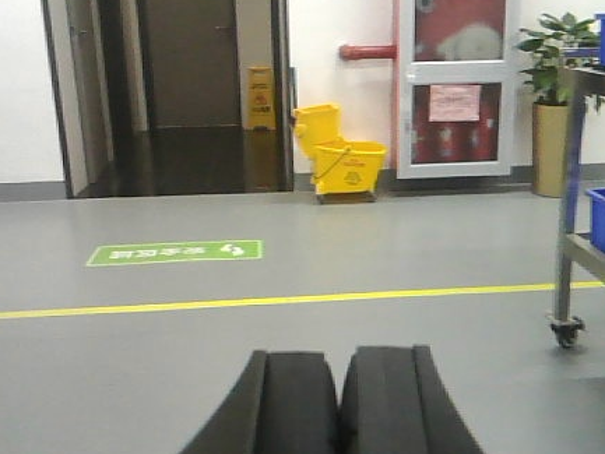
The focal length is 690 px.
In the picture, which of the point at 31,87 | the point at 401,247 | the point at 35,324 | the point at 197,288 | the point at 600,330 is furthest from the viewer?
the point at 31,87

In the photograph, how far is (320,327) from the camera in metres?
2.42

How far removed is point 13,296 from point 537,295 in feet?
6.74

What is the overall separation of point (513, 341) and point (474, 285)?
491mm

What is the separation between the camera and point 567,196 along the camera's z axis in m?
2.04

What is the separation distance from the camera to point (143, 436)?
185.9 cm

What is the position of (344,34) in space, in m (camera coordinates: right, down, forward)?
(0.250, -1.122, 4.006)

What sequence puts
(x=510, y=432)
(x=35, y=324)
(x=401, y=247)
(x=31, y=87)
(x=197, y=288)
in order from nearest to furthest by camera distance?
1. (x=510, y=432)
2. (x=35, y=324)
3. (x=197, y=288)
4. (x=401, y=247)
5. (x=31, y=87)

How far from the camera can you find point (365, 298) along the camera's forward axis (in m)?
2.63

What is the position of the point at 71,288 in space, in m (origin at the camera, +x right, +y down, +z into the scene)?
(-0.935, 0.251, 2.898)

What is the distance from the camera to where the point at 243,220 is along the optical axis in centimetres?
371.2

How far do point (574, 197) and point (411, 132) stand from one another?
6.616ft

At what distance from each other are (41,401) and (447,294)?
1456 millimetres

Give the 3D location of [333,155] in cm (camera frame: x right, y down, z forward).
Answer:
(18.1, -40.5, 392.3)

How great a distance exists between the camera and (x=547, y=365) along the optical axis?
6.849 feet

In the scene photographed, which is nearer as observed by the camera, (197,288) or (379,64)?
(197,288)

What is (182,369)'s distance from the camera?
218.6 cm

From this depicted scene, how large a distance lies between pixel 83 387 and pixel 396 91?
101.26 inches

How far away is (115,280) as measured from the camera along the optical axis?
2.96 meters

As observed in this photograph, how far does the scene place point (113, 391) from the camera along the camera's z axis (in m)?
2.09

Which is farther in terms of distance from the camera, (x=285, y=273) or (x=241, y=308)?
(x=285, y=273)

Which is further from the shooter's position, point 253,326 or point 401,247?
point 401,247
